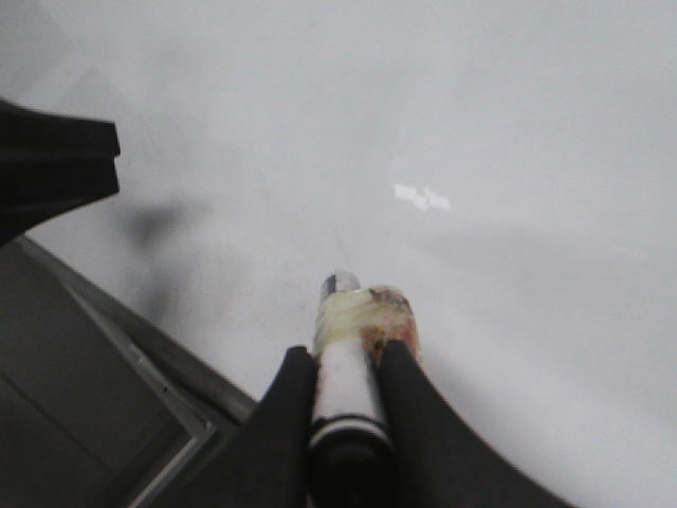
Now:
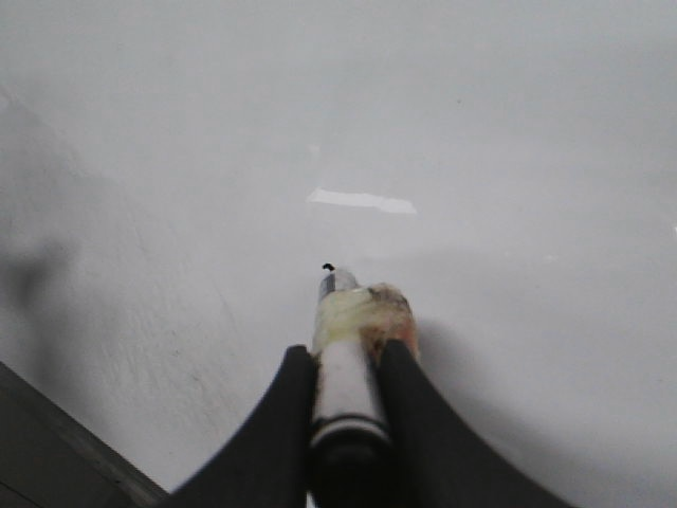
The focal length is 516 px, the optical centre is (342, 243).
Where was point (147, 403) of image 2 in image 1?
[250, 330]
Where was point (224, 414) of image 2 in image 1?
hidden
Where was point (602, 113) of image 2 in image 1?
out of view
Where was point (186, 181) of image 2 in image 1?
[310, 146]
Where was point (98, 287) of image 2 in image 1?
[214, 231]
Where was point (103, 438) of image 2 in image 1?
[203, 359]
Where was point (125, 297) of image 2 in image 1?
[239, 241]
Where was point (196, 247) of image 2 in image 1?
[313, 201]
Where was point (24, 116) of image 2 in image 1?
[154, 81]
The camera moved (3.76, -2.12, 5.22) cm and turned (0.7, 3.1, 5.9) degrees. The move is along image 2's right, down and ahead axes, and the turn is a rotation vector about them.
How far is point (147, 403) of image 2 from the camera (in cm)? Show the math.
In image 1: (250, 330)
Lens distortion: small
Without the rotation = (250, 330) rotated by (-0.7, -3.1, -5.9) degrees = (231, 348)
Shift in x = 231 - 147 = 84 px
Pixels from centre = 231 - 342 = -111 px
Depth = (focal length * move right - pixels from centre * move ahead) / shift = (516 * 3.76 - (-111) * 5.22) / 84 = (1940.16 - (-579.42)) / 84 = 2519.58 / 84 = 30.0 cm
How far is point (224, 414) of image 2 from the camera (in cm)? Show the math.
In image 1: hidden, so can't triangulate
Depth by eye: about 26.3 cm
